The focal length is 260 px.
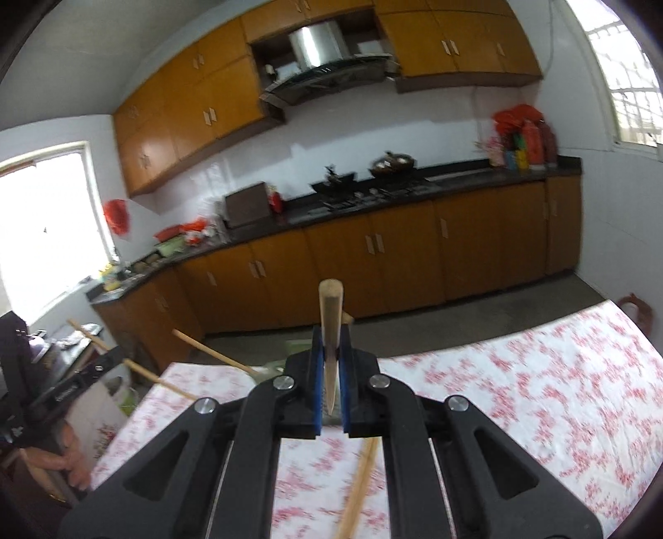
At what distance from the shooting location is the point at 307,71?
1170mm

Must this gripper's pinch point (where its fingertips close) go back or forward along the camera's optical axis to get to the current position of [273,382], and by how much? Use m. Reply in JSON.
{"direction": "back", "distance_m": 0.051}

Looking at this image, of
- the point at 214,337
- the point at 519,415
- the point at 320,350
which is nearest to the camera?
the point at 320,350

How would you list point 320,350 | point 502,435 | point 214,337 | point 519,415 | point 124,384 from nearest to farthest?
point 502,435 < point 320,350 < point 519,415 < point 124,384 < point 214,337

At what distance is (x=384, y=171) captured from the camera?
1453mm

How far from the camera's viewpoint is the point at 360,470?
27.6 centimetres

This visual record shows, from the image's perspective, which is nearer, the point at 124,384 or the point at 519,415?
the point at 519,415

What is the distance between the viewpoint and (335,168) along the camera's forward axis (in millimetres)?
1833

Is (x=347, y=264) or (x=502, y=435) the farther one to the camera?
(x=347, y=264)

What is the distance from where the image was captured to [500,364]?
36.5 centimetres

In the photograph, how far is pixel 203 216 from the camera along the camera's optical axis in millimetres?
2095

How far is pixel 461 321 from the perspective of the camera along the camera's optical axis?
1389mm

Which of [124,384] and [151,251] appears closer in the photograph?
[124,384]

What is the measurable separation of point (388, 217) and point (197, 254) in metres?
1.342

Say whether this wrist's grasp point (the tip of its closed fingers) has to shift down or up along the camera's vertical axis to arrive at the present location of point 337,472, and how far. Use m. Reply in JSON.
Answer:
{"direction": "down", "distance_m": 0.253}

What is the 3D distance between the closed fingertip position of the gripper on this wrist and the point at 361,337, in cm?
149.3

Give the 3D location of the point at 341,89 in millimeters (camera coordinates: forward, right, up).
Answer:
(1533, 79, 1332)

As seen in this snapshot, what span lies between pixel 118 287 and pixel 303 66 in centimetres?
209.2

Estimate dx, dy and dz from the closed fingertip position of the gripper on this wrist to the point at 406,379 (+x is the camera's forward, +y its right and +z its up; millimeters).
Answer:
(290, 137, -161)

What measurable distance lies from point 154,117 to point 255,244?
1509 millimetres

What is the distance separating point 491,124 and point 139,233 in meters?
3.271

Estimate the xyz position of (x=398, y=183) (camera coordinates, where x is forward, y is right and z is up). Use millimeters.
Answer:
(1514, 434, 556)

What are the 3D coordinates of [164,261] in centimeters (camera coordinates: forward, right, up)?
(180.2, -138.8, 7.4)

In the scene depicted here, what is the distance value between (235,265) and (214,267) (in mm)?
190

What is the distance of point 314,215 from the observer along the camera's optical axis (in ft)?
4.946

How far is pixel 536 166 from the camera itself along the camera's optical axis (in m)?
1.215

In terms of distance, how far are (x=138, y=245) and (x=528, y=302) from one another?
3243 mm
